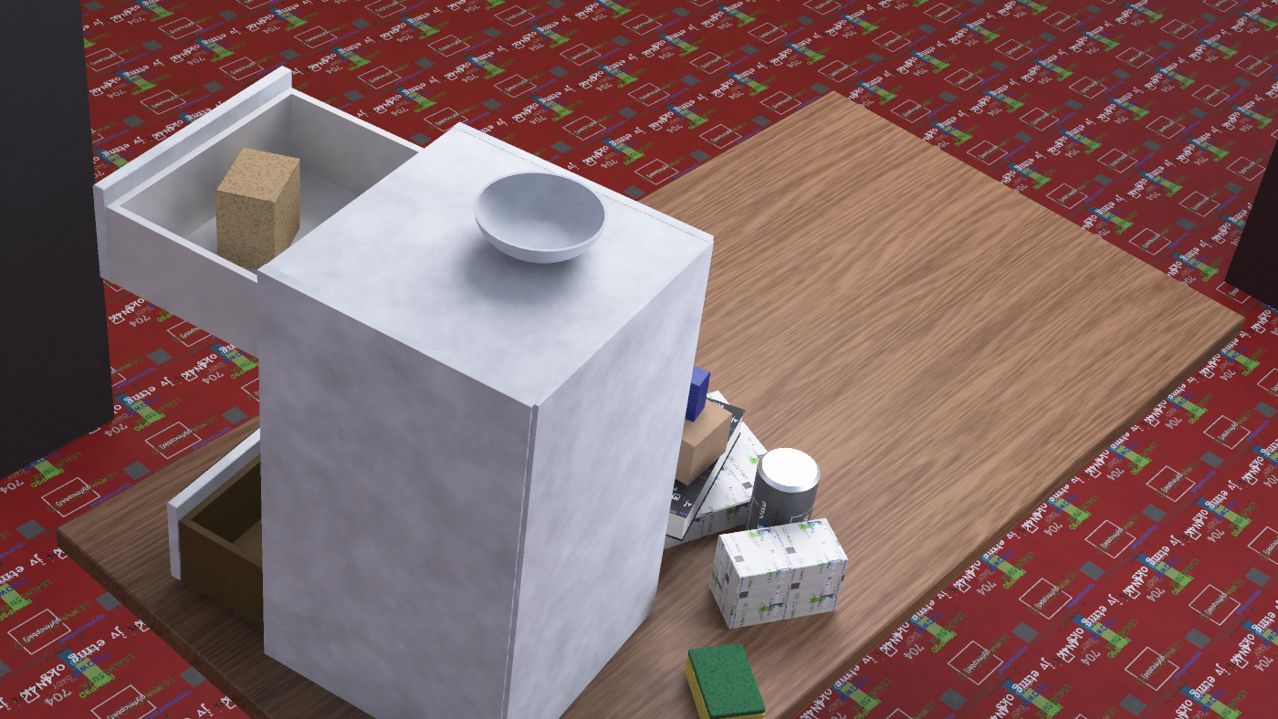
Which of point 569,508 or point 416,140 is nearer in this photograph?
point 569,508

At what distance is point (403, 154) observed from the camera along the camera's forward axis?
1897 mm

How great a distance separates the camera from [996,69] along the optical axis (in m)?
4.728

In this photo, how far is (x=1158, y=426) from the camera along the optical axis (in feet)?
12.453

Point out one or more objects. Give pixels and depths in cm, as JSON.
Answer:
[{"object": "bowl", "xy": [539, 215], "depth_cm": 176.7}]

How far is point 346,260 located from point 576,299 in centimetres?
19.7

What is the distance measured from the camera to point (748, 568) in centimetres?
203.2

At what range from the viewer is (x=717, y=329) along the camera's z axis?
96.20 inches

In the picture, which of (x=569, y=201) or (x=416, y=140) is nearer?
(x=569, y=201)

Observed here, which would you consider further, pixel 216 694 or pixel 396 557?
pixel 216 694

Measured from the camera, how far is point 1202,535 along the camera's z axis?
3579 mm

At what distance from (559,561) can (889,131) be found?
1.235 metres

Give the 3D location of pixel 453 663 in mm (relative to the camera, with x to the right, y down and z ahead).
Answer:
(-168, 275, 1818)

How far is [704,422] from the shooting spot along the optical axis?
211.8cm

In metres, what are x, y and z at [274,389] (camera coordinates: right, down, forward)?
(-0.317, 0.026, 1.747)

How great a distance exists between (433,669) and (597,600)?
6.83 inches

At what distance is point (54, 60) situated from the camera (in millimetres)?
2986

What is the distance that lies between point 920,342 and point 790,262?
20.8 centimetres
